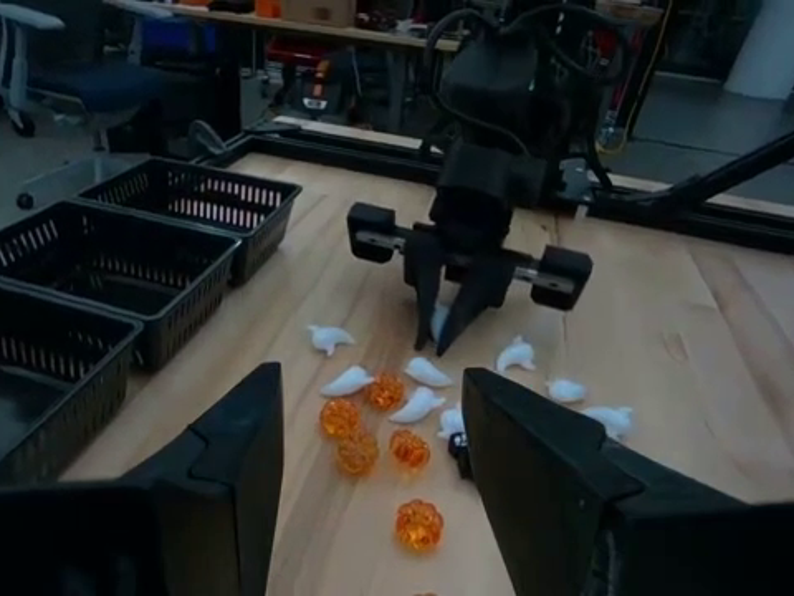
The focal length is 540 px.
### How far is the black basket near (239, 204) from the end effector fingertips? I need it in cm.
Approx. 40.1 cm

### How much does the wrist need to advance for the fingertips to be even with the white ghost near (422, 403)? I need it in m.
Approx. 0.182 m

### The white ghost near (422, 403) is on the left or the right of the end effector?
Right

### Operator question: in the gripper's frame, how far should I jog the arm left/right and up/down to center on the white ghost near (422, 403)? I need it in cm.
Right: 3.1 cm; down: 10.9 cm

